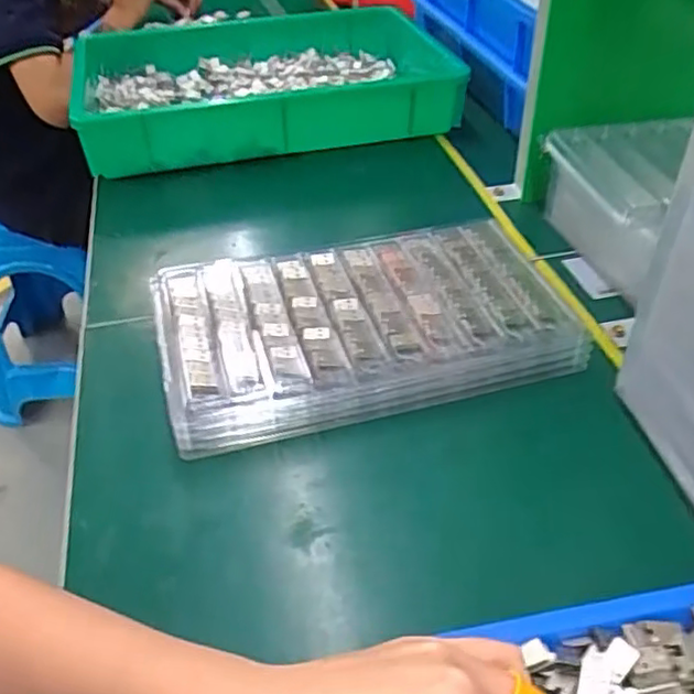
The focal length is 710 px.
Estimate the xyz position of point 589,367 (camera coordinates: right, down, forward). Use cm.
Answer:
(17.6, 1.5, 51.4)

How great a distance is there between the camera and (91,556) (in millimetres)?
413

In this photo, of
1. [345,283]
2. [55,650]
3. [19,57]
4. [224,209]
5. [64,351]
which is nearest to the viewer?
[55,650]

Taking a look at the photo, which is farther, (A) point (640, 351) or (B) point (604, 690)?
(A) point (640, 351)

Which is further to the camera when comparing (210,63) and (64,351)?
(64,351)

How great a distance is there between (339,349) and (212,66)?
0.627 metres

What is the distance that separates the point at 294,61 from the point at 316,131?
0.711 feet

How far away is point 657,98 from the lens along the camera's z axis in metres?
0.795

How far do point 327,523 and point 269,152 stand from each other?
51.0 cm

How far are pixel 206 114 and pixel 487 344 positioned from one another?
433mm

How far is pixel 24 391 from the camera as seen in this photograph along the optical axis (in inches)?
58.78

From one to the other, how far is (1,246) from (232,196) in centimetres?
71.8

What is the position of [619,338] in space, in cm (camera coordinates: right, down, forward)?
(21.1, -0.6, 54.7)

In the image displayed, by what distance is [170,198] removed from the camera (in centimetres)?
78.4

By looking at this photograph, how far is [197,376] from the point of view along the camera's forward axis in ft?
1.572

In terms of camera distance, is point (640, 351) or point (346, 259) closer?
point (640, 351)

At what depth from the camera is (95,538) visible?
42.4 cm

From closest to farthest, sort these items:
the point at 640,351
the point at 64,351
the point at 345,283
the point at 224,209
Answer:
the point at 640,351 < the point at 345,283 < the point at 224,209 < the point at 64,351

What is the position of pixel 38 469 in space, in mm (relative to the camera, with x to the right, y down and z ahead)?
(-688, 274, 1578)

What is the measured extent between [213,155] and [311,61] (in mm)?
267

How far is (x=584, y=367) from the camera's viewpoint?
0.515 m

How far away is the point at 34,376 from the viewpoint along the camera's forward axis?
4.828 ft

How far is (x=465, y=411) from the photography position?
49.9 cm
